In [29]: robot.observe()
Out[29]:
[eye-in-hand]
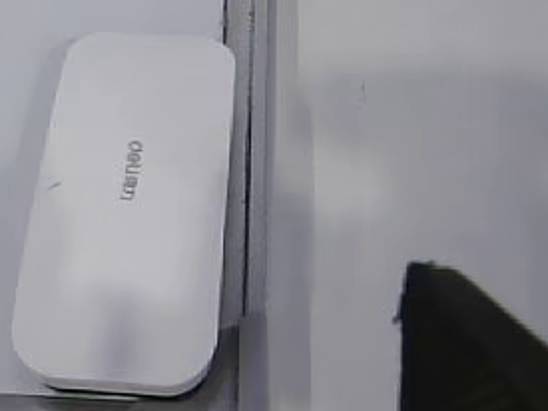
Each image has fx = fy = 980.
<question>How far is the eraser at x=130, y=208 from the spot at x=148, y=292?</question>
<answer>1.1 inches</answer>
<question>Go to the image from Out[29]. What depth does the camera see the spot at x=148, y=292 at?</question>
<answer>11.7 inches</answer>
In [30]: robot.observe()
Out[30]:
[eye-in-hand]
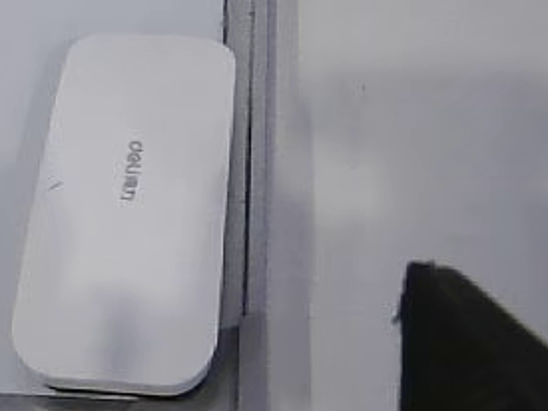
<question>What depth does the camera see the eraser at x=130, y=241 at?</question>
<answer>11.9 inches</answer>
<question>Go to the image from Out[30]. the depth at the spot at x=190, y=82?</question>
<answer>13.4 inches</answer>
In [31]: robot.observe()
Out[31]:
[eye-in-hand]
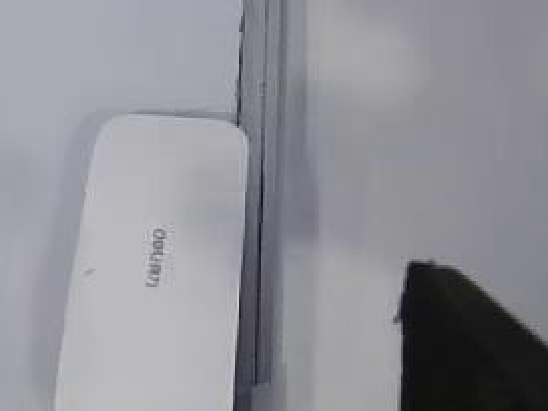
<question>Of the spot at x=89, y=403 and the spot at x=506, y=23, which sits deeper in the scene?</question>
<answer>the spot at x=506, y=23</answer>
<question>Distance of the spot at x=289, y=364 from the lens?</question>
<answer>15.2 inches</answer>
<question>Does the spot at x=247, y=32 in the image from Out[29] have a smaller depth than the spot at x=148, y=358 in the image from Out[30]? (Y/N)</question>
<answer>N</answer>
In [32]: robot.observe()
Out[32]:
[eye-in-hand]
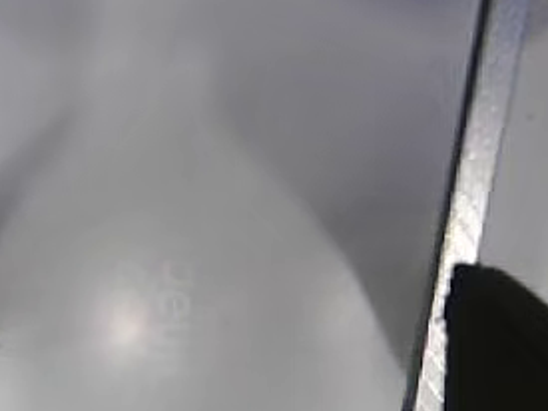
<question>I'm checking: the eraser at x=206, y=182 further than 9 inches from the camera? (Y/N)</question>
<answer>N</answer>
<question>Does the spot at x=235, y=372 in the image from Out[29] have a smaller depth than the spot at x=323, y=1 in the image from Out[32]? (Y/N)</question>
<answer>N</answer>
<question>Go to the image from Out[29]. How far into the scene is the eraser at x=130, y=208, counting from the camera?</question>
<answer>12.1 inches</answer>
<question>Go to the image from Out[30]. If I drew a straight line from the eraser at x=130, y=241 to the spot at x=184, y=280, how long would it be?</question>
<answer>0.8 inches</answer>
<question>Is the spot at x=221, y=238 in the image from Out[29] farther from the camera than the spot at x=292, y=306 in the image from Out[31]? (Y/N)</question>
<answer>N</answer>
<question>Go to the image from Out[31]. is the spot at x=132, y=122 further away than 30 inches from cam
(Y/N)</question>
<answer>N</answer>
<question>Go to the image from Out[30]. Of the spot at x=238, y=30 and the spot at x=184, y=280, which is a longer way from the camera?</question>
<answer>the spot at x=238, y=30</answer>
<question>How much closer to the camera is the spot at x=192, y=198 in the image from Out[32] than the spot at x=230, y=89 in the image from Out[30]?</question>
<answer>8.6 inches</answer>
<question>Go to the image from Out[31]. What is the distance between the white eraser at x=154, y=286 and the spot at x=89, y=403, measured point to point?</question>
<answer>1.8 inches</answer>
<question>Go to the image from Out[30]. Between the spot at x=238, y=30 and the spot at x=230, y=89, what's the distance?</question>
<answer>2.3 inches</answer>
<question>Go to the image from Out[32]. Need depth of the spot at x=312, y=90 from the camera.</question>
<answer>4.6 inches</answer>
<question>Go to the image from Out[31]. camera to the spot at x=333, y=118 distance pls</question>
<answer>17.2 inches</answer>
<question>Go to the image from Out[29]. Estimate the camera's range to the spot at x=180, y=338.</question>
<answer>11.5 inches</answer>
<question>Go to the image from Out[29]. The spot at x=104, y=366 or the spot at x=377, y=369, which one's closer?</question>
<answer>the spot at x=104, y=366</answer>
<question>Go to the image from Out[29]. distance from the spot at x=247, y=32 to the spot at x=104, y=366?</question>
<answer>6.3 inches</answer>
